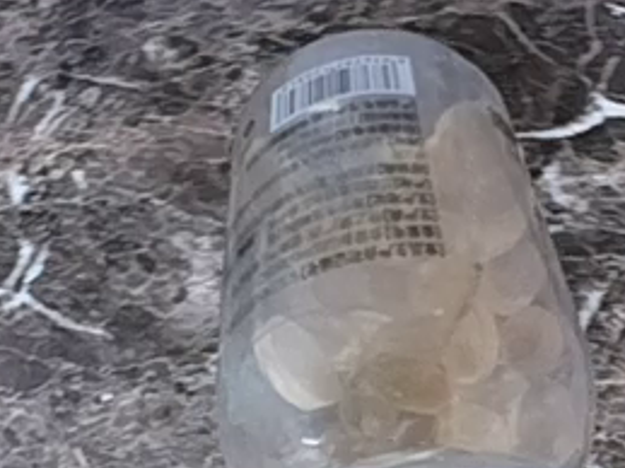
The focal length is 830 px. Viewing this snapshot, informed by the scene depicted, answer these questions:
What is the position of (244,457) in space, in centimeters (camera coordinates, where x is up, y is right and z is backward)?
(-2.7, -0.8, -9.7)

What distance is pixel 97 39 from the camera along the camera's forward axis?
0.358 metres

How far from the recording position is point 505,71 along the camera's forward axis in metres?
0.343

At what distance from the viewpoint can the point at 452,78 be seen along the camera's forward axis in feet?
0.433

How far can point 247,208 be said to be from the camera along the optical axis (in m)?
0.124

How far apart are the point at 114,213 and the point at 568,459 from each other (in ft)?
0.957

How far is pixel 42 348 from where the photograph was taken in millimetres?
356

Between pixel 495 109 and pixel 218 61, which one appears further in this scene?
pixel 218 61

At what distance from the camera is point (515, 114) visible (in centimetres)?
34.2

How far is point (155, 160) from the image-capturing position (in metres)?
0.354

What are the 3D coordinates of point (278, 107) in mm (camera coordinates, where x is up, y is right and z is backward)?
(20, -6, -132)

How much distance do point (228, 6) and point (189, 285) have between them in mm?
122

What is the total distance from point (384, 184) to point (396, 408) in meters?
0.034

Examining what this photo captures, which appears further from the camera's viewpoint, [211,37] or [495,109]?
[211,37]

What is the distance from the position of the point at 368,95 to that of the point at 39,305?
0.272 metres

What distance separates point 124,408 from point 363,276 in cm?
27.8

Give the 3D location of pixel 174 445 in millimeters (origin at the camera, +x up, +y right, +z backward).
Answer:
(-92, -61, -350)

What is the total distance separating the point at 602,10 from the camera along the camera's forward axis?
340 millimetres

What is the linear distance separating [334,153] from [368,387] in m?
0.040

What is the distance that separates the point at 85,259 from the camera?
13.99 inches
